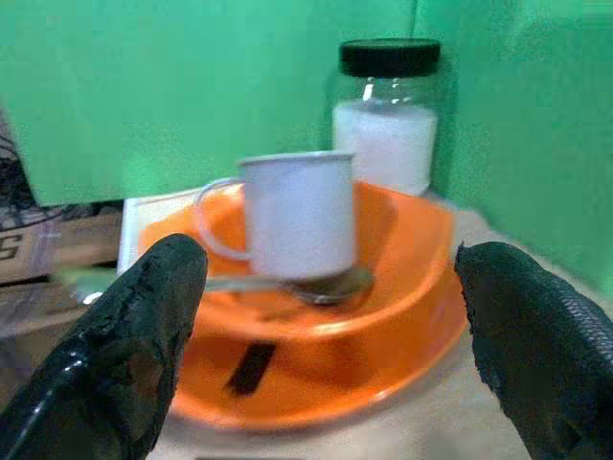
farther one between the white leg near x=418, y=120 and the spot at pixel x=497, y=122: not in frame
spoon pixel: x=316, y=285
